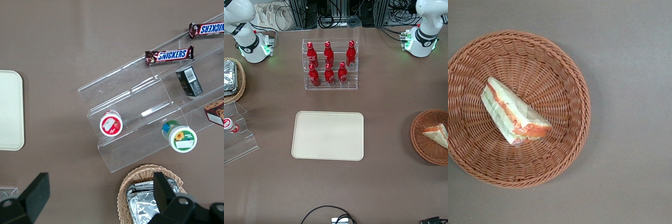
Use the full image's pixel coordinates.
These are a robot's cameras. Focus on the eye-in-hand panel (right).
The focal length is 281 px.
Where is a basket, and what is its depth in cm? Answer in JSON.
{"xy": [462, 71], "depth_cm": 52.4}
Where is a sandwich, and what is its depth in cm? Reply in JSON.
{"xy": [514, 113], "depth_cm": 46.4}
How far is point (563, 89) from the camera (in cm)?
54.8
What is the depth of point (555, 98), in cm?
55.3
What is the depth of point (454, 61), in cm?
50.1
